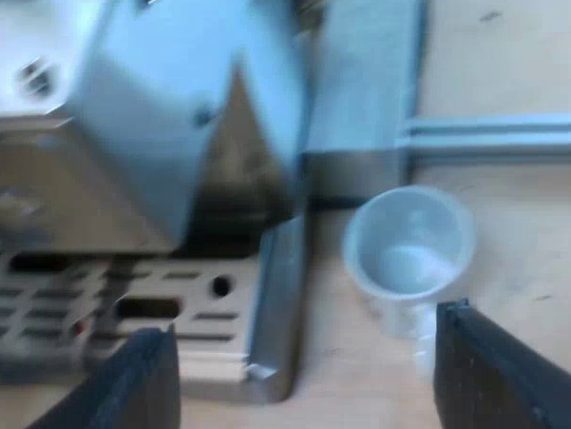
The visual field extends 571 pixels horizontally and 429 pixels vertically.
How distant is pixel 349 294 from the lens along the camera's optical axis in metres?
0.477

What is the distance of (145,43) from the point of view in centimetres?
22.8

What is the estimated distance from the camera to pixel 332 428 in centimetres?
42.9

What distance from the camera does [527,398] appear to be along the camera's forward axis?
79 mm

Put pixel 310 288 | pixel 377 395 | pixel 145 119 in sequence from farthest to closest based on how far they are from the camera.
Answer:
1. pixel 310 288
2. pixel 377 395
3. pixel 145 119

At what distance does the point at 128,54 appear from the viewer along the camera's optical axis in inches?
8.48

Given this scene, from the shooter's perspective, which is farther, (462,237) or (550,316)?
(550,316)

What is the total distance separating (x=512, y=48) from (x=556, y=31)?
43 millimetres

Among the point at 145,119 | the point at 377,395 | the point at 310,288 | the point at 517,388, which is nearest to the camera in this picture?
the point at 517,388

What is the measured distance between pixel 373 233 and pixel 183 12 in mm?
222

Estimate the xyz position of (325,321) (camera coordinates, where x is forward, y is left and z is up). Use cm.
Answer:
(47.0, -3.2, -8.7)

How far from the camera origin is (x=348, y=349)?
455mm

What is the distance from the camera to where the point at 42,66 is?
0.190m

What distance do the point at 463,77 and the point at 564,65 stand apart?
0.289 feet

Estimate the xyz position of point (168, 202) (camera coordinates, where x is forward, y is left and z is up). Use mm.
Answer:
(248, 50, 5)

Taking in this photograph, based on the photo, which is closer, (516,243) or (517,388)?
(517,388)

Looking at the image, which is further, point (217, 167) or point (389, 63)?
point (389, 63)

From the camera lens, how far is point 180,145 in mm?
259

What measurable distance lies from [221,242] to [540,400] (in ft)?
1.285

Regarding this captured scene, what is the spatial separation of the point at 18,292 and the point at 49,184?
0.307 meters

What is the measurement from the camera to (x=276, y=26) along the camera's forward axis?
0.401 m

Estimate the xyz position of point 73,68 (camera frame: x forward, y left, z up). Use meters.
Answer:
(0.187, 0.067, 0.046)
